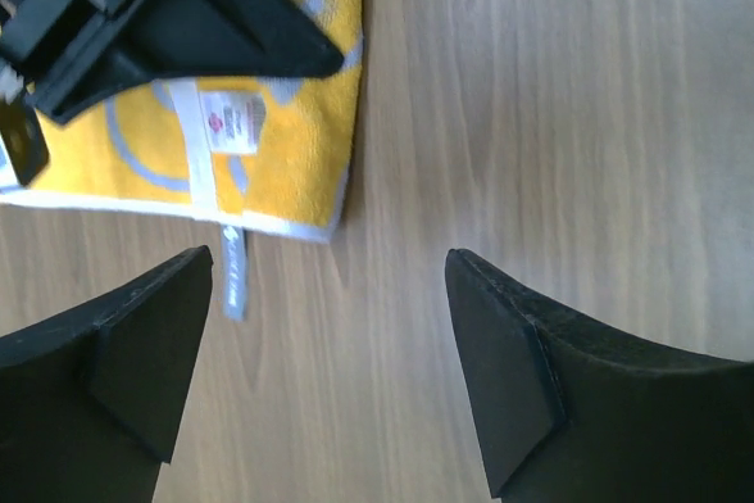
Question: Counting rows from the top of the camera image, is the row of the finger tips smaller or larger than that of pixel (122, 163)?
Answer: Larger

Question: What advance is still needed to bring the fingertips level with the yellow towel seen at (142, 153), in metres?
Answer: About 0.122 metres

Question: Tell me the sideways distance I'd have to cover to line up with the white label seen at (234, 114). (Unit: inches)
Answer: 2.0 inches left

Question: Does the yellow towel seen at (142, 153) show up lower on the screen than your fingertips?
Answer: No

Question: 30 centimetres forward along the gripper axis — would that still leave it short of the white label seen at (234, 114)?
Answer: No

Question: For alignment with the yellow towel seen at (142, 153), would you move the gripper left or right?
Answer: Left

